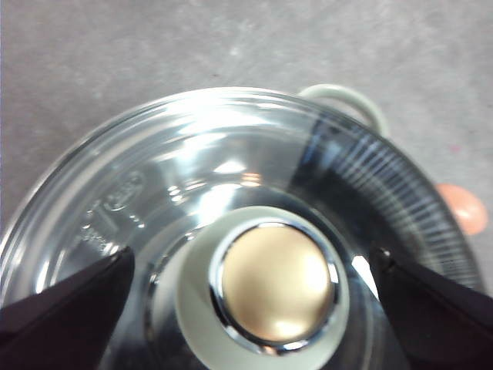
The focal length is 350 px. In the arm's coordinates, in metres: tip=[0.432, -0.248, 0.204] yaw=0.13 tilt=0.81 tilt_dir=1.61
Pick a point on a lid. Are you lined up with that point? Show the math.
Lid: at (187, 158)
Spot straight below the gripper: (252, 256)
Error right in the image ≈ -0.034 m
Error up in the image ≈ 0.075 m
Image right, in the arm's axes = (cos(yaw), sin(yaw)) = (cos(0.13), sin(0.13)) = (0.992, 0.130)
Image up, in the arm's axes = (-sin(yaw), cos(yaw)) = (-0.130, 0.992)
Move = error right × image right + error up × image up = -0.034 × (0.992, 0.130) + 0.075 × (-0.130, 0.992) = (-0.043, 0.070) m
Target = tip + move = (0.432, -0.248) + (-0.043, 0.070) = (0.389, -0.178) m
Length of the move = √((-0.043)² + 0.070²) = 0.082 m
Lined up (within 0.02 m)? 0.082 ≥ 0.02, so no
